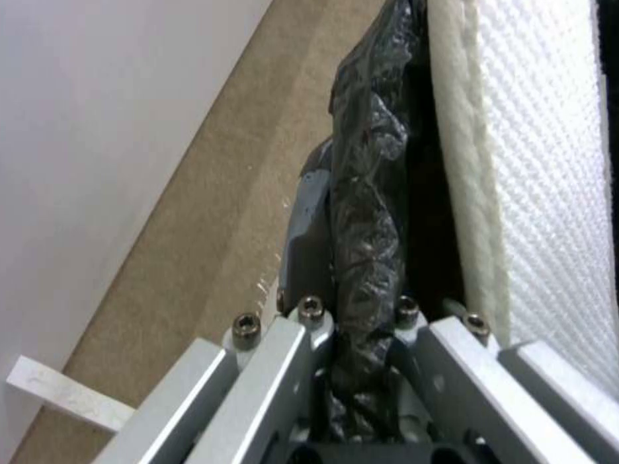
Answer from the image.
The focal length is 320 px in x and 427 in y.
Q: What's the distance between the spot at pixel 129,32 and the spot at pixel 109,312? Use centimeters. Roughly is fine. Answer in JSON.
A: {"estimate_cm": 31}
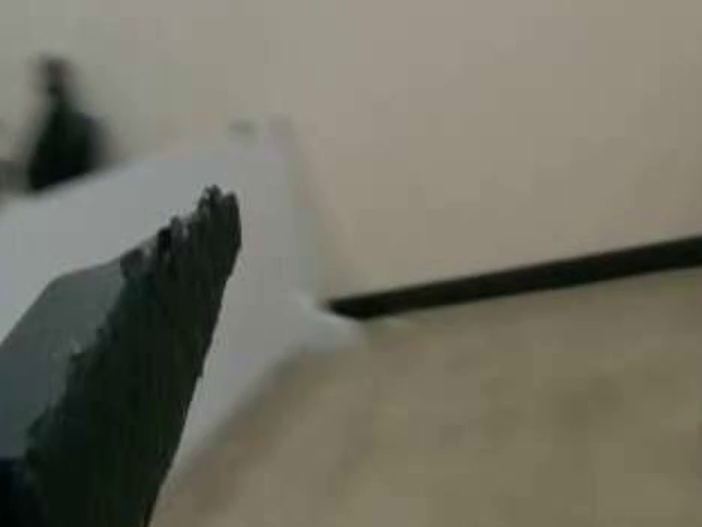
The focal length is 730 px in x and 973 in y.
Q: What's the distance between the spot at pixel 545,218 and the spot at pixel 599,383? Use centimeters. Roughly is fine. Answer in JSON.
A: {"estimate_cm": 46}
